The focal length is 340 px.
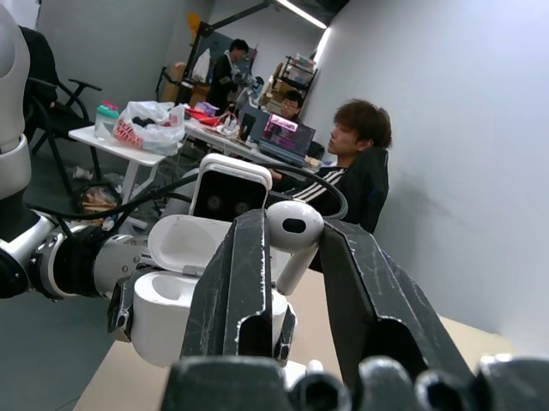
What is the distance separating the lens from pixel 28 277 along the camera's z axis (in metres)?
0.282

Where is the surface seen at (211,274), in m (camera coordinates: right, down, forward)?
(-0.012, 0.014, 0.068)

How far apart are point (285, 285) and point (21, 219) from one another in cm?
25.2

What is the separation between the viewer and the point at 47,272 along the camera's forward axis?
10.79 inches

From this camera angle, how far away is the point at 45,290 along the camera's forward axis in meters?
0.287

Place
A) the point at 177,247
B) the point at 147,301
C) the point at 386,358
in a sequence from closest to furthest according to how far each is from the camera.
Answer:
the point at 386,358, the point at 147,301, the point at 177,247

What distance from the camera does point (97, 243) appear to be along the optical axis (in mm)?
281

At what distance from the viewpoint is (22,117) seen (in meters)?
0.247

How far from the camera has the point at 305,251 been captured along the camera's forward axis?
0.109 m

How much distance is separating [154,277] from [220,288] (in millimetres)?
85

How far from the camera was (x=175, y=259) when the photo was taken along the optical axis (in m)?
0.171

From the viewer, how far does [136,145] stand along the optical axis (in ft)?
4.671

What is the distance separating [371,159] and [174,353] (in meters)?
1.164

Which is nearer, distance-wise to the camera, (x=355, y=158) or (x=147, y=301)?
(x=147, y=301)

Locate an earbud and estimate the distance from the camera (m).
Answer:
[294,229], 0.100 m

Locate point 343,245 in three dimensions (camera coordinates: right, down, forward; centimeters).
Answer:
(1.7, 0.9, 7.8)

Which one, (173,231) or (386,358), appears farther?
(173,231)

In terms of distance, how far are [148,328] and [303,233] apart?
2.52 inches
